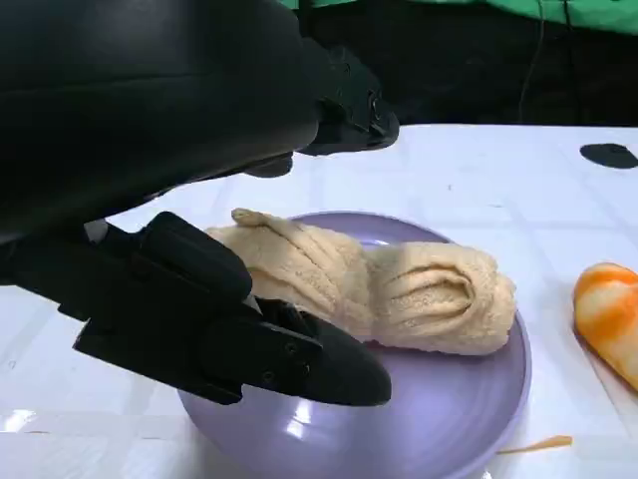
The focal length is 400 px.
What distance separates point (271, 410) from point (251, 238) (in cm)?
9.1

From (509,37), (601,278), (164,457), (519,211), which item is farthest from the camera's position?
(509,37)

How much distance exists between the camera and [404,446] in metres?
0.19

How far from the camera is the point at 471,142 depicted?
1.513 feet

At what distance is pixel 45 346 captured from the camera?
0.24 metres

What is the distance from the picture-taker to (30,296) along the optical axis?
27.9 centimetres

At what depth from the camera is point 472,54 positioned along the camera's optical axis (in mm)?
721

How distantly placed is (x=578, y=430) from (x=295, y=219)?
21.4 centimetres

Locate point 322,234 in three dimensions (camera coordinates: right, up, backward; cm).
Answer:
(-0.1, 0.4, -21.7)

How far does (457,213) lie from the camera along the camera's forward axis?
1.148 feet

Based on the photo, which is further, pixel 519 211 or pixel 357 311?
pixel 519 211

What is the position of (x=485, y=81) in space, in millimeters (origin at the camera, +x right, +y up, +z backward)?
(308, 305, -742)

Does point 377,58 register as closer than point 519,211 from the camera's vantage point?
No

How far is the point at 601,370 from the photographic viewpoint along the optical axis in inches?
8.75

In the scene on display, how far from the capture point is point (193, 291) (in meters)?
0.09

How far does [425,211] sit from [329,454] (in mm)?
228

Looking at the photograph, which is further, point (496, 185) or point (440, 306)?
point (496, 185)

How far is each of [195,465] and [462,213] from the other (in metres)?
0.28

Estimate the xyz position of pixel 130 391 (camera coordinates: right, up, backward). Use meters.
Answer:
(-0.109, -0.085, -0.219)

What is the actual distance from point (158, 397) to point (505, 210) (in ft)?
1.02

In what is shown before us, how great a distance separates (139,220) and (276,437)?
0.24 metres

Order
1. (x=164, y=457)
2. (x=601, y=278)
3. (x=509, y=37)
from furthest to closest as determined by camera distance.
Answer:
1. (x=509, y=37)
2. (x=601, y=278)
3. (x=164, y=457)

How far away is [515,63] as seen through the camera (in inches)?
28.26
